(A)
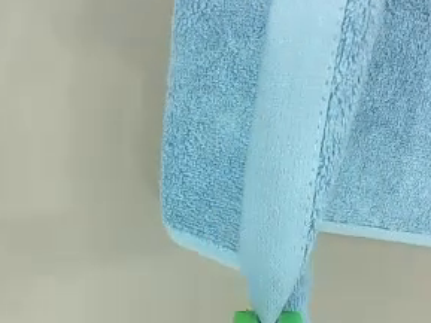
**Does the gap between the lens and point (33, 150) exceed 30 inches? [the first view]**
no

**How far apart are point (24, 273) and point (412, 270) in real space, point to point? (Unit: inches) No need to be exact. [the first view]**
8 inches

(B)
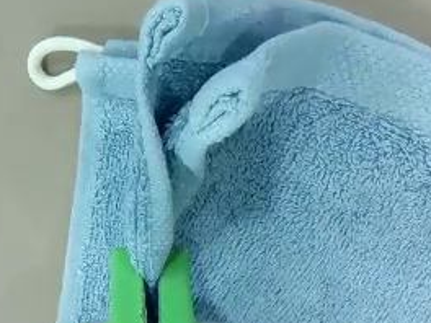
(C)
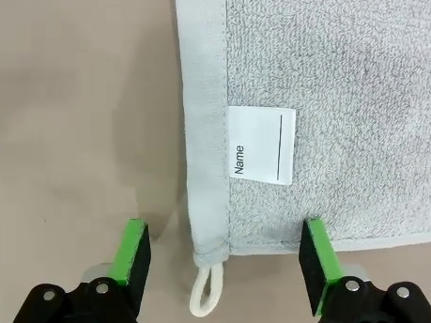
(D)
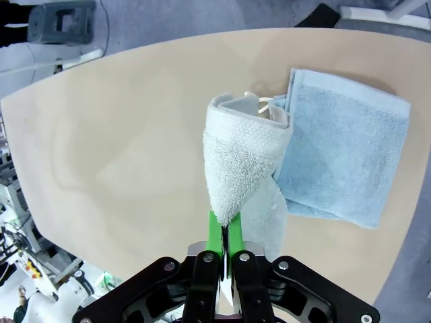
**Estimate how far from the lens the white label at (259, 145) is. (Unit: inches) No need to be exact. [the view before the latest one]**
5 inches

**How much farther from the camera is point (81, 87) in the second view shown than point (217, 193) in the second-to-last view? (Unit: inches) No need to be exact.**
2 inches

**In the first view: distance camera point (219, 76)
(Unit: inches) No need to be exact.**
10 inches

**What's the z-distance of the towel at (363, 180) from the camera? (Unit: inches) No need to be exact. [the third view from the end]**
7 inches

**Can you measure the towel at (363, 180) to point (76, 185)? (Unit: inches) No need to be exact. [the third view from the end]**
4 inches

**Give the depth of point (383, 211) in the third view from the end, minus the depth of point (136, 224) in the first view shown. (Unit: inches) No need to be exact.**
-3 inches

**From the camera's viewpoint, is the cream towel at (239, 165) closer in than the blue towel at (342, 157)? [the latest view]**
yes

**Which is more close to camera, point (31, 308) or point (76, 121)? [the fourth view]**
point (76, 121)

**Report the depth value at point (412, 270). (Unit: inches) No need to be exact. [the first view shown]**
11 inches

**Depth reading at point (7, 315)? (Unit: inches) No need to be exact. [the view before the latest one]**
8 inches

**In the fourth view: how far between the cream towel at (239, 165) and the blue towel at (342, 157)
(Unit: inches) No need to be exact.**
8 inches

